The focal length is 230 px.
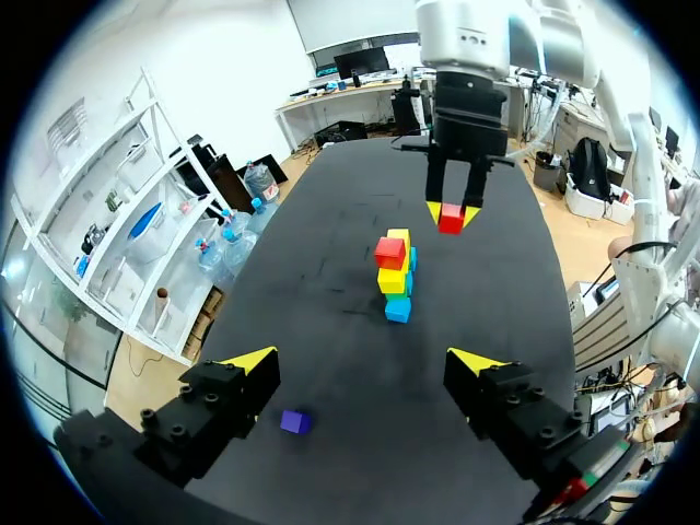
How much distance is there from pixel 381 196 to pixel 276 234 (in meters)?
0.276

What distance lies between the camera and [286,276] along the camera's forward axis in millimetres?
453

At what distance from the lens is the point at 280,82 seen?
218.7cm

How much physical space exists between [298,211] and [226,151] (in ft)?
6.947

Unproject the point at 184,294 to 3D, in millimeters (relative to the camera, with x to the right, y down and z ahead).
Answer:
(-1351, 211, 1380)

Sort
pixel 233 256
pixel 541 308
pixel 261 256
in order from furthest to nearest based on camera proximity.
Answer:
1. pixel 233 256
2. pixel 261 256
3. pixel 541 308

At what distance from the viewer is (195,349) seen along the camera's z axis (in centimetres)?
127.1

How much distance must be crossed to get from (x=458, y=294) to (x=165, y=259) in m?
1.538

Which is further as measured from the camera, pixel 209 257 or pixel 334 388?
pixel 209 257

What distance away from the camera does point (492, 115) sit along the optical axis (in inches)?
6.22

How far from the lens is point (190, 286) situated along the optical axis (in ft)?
4.679

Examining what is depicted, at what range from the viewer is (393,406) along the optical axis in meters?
0.268

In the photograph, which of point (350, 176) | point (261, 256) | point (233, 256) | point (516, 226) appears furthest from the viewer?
point (233, 256)

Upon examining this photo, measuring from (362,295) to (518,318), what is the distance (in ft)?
0.861

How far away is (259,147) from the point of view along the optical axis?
2309 mm

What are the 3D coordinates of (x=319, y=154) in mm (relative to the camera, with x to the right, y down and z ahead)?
(-154, -427, 791)

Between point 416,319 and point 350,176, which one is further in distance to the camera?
point 350,176

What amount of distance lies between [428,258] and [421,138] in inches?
21.25

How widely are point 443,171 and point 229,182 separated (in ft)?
6.472

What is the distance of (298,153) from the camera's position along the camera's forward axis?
2.791 meters

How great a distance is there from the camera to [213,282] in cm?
133.1

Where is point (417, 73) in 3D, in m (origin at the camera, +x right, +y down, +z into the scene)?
(0.628, -2.142, 1.822)

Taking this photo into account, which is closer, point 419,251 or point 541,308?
point 541,308
